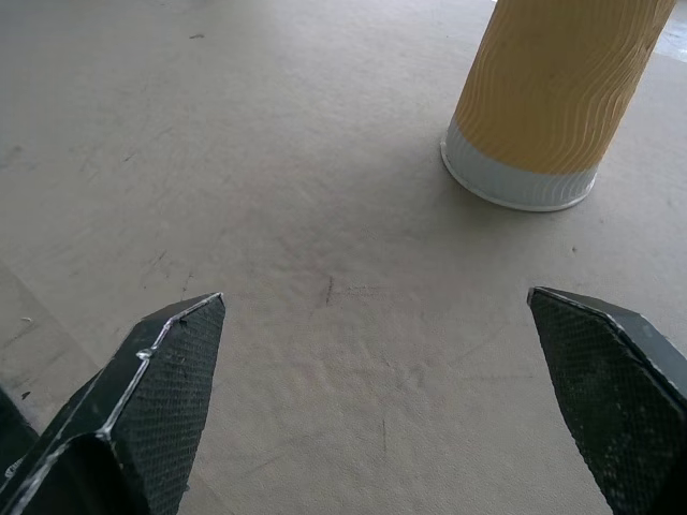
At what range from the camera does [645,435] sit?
63 mm

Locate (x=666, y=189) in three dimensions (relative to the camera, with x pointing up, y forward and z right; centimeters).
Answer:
(2.9, 18.2, 14.3)

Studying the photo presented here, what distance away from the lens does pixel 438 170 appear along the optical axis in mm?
189

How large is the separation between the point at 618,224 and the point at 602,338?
4.83 inches

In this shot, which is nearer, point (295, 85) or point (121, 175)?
point (121, 175)

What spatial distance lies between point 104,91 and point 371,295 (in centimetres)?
18.4

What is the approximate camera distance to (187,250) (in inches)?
6.37

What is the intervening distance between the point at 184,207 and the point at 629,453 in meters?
0.163

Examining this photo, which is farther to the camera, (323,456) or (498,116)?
(498,116)

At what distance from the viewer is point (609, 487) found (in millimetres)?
71

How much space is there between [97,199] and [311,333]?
4.39 inches

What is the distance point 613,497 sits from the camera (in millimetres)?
70

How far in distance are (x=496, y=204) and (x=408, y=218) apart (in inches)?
1.58

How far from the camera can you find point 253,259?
15.8cm

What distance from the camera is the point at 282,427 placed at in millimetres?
122

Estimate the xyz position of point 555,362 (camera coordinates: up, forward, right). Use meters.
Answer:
(-0.022, 0.089, 0.046)

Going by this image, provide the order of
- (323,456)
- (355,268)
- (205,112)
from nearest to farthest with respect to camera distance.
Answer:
1. (323,456)
2. (355,268)
3. (205,112)

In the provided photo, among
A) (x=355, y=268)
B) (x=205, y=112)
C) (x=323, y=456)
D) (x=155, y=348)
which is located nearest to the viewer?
(x=155, y=348)

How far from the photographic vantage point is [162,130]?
20.5cm

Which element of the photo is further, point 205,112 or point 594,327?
point 205,112

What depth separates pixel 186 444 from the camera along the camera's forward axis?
0.076m

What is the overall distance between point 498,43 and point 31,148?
0.675 feet

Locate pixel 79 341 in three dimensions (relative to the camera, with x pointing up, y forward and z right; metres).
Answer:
(-0.028, 0.138, -0.084)
